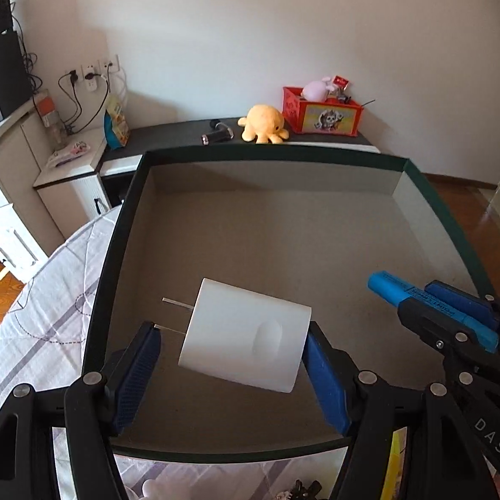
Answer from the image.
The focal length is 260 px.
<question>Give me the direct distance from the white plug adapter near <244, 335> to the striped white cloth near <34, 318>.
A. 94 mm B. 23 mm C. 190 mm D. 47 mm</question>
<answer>C</answer>
